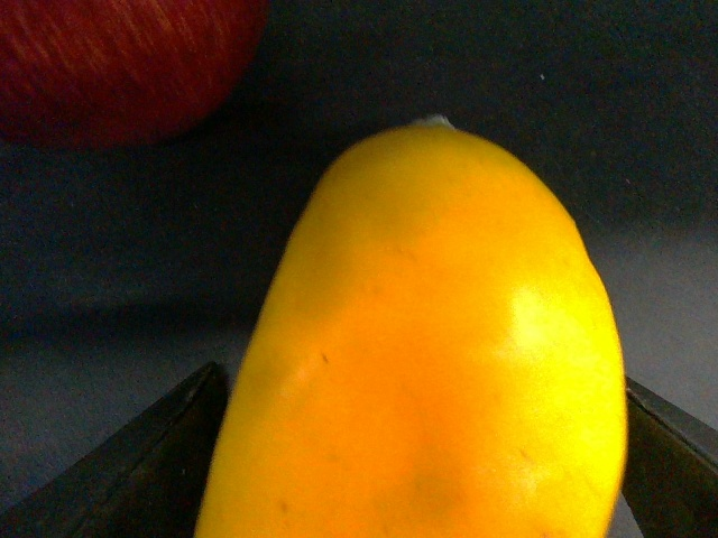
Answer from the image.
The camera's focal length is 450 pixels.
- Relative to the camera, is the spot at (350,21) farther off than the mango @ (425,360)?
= yes
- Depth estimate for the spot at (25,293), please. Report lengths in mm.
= 104
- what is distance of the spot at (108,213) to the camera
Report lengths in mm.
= 109
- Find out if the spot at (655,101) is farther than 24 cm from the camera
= no
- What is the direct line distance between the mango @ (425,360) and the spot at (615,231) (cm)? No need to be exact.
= 9
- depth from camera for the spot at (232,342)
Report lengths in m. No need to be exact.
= 0.11
